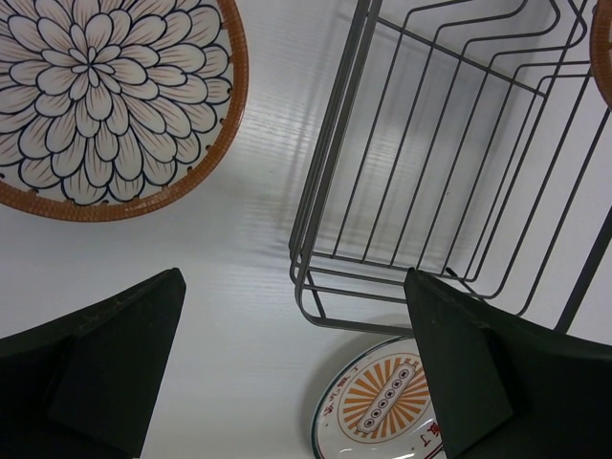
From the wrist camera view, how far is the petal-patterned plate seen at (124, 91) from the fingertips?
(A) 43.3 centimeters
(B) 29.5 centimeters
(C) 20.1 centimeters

(C) 20.1 centimeters

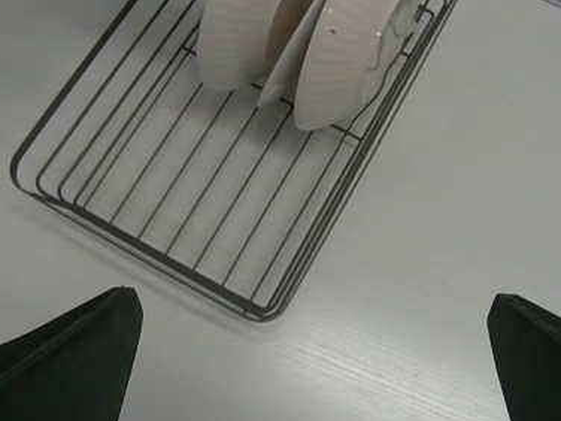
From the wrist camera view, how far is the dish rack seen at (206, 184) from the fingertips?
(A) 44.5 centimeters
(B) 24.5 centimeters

(A) 44.5 centimeters

